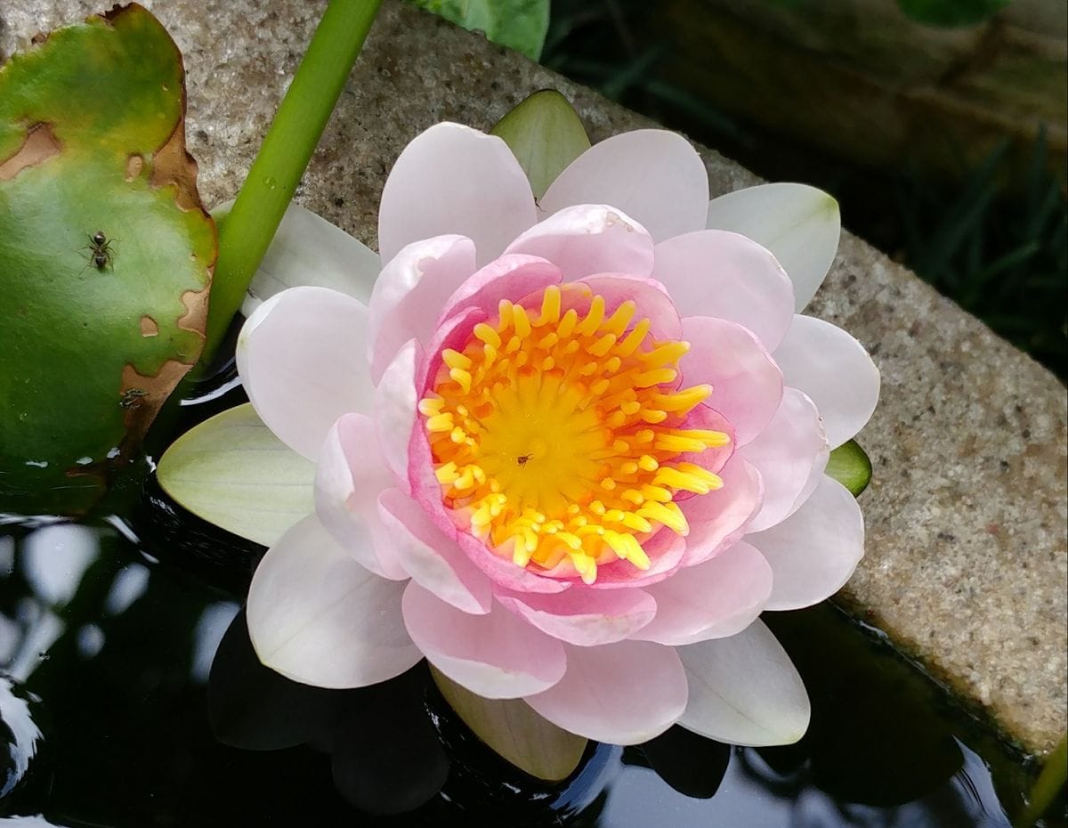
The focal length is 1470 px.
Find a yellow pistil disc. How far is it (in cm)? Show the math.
Location: (566, 436)
Edge pixels: (442, 353), (688, 528)
Size in pixels = sqrt((688 - 442)**2 + (528 - 353)**2) = 302 px
True size ~ 4.9 cm
Distance from the camera = focal length * true size / size in pixels = 1470 * 4.9 / 302 = 23.9 cm
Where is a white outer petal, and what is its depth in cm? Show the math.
Location: (305, 364)
Edge pixels: (303, 454), (310, 288)
Size in pixels = sqrt((310 - 303)**2 + (454 - 288)**2) = 166 px
True size ~ 2.5 cm
Distance from the camera = focal length * true size / size in pixels = 1470 * 2.5 / 166 = 22.1 cm
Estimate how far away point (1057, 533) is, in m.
0.299
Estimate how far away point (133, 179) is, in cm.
23.8
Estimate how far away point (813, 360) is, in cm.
23.9
